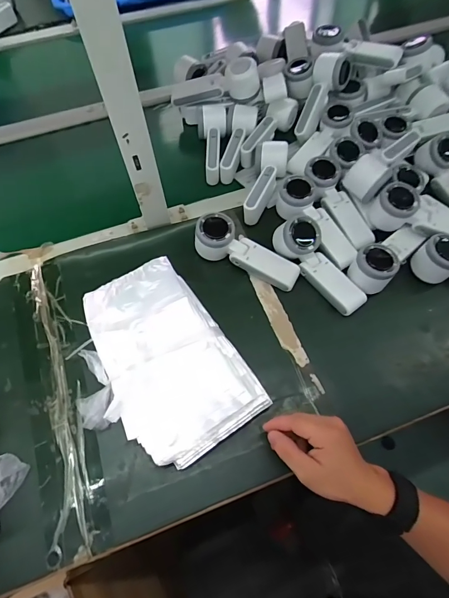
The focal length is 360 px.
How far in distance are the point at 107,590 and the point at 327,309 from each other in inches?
21.19

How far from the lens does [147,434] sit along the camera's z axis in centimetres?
41.7

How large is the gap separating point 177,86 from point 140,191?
0.978 feet

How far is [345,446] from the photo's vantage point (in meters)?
0.38

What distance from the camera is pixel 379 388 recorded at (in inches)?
22.45

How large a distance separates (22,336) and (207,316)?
0.27 meters

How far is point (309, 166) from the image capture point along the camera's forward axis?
57.7cm

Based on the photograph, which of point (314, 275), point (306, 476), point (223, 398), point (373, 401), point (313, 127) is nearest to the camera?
point (306, 476)

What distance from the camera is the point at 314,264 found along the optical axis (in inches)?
21.12

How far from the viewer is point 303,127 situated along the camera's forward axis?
0.65 meters

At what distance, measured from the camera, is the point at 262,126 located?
663 mm

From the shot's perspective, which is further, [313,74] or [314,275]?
[313,74]

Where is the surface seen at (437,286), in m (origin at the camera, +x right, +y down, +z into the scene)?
(0.320, -0.019, 0.539)

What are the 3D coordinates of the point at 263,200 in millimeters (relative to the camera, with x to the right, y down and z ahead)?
(63, -159, 580)

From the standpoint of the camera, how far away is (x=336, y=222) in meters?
0.57

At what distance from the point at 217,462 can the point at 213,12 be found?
1217 millimetres

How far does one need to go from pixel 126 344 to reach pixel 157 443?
124 millimetres

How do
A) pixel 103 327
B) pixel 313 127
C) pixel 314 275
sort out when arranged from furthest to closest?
1. pixel 313 127
2. pixel 314 275
3. pixel 103 327

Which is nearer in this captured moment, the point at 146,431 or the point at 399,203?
the point at 146,431

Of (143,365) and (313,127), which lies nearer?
(143,365)

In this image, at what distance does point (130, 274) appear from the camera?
51.5 cm

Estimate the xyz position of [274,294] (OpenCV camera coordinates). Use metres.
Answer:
(0.075, -0.006, 0.537)

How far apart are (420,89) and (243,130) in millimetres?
324
